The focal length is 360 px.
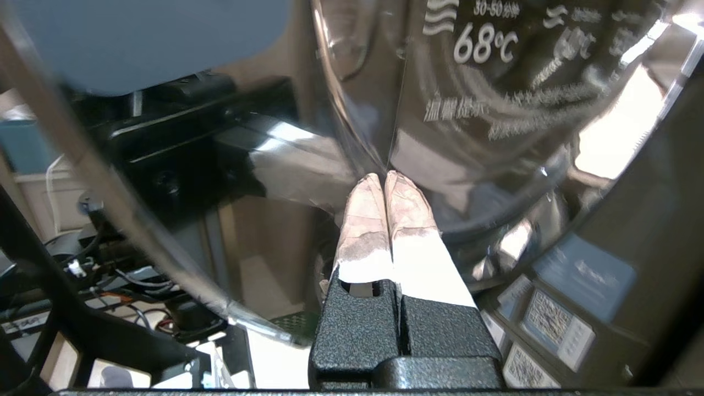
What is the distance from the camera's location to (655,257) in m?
0.42

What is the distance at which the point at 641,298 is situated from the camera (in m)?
0.44

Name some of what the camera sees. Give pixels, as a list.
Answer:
- door glass (494, 110)

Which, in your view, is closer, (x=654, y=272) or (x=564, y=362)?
(x=654, y=272)

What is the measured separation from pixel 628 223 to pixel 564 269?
0.12 m

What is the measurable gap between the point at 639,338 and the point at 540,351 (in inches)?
6.42

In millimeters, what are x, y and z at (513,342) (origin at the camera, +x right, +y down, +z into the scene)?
(288, 261, 644)

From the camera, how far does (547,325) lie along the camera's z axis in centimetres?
57.2

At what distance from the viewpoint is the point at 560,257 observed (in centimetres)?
52.6

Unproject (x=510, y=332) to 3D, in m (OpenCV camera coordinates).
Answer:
(0.283, 0.244, 0.647)

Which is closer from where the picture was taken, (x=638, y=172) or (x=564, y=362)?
(x=638, y=172)

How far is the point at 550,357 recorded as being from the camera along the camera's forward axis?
57.8 centimetres

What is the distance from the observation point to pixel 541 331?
0.59 meters

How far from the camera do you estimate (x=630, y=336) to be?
0.47m

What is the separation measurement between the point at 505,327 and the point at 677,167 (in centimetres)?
38.8

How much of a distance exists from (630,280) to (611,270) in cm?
2.3

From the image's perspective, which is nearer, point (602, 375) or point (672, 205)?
point (672, 205)

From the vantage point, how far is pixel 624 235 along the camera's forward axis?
444 mm
